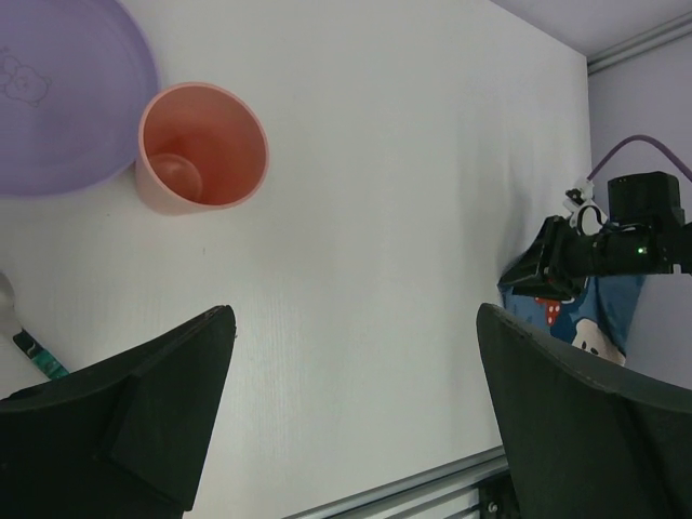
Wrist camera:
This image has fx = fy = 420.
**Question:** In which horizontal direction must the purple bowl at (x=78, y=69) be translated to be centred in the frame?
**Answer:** right

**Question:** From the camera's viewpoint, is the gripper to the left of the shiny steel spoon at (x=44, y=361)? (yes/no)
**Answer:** no

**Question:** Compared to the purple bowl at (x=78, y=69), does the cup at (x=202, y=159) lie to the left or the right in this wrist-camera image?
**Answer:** right

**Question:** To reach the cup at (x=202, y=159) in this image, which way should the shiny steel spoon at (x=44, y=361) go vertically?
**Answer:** up

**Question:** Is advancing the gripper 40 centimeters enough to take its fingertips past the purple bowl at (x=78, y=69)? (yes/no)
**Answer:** yes

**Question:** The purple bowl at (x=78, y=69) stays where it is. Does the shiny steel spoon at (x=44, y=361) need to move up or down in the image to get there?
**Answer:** up

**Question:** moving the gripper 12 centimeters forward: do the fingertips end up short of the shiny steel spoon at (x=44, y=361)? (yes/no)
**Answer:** no

